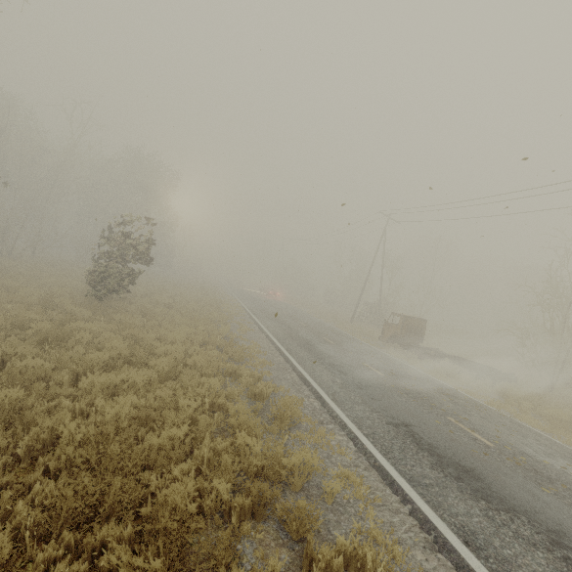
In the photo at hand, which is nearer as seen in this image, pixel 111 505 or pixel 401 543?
pixel 111 505

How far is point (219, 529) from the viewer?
4189 millimetres

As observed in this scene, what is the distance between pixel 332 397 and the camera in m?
9.42

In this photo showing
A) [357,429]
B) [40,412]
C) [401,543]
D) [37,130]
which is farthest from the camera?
[37,130]

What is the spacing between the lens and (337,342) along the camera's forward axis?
60.1ft

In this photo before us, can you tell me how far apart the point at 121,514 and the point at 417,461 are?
5512 millimetres

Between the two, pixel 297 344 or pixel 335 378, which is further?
pixel 297 344

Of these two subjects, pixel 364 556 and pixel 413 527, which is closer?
pixel 364 556

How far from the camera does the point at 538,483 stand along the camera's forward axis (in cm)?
665

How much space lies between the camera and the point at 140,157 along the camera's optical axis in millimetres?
34897

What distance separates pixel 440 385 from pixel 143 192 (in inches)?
1364

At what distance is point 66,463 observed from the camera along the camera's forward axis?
4729 mm

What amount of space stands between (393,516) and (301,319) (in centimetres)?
2069

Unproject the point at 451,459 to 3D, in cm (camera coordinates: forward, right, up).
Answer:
(697, 360, -378)

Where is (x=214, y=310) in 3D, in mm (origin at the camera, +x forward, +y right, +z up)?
(20112, -4591, -1580)

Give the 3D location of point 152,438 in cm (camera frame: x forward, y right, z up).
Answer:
(543, -230, -262)

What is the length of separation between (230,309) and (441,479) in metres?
20.0

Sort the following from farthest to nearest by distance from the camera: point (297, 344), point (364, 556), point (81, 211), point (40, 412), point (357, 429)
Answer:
point (81, 211) > point (297, 344) > point (357, 429) > point (40, 412) > point (364, 556)

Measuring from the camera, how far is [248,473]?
5149mm

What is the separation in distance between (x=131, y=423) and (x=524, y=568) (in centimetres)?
642

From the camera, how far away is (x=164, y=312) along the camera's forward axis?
53.4 feet
